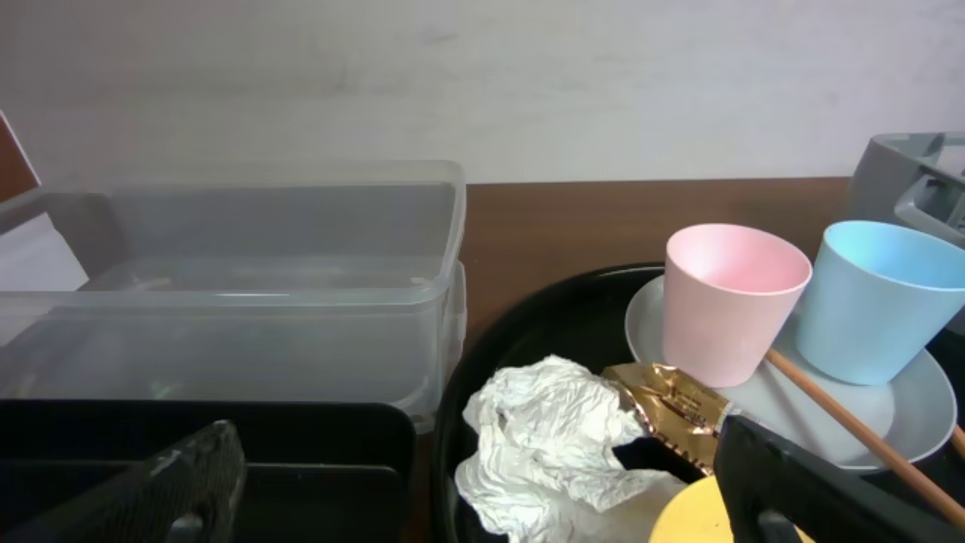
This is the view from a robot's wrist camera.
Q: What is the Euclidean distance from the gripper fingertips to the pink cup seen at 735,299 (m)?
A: That's about 0.218 metres.
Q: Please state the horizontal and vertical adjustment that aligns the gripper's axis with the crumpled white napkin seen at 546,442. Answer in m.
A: Shift 0.033 metres right and 0.117 metres down.
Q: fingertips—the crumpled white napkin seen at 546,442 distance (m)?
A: About 0.169 metres straight-line.
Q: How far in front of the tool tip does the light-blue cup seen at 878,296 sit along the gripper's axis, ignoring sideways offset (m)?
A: Around 0.165 metres to go.
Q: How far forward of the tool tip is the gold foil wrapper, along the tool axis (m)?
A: Roughly 0.135 metres ahead of the tips.
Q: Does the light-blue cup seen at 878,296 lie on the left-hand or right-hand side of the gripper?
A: Should be right.
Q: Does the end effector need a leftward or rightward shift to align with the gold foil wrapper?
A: Right, as far as I can tell.
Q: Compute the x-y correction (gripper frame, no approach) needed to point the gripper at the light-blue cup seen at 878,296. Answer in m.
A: The gripper should go 0.219 metres right and 0.057 metres down.
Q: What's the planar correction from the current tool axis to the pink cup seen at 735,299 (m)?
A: The sideways and vertical offset from the gripper's axis to the pink cup seen at 735,299 is 0.137 metres right and 0.057 metres down.
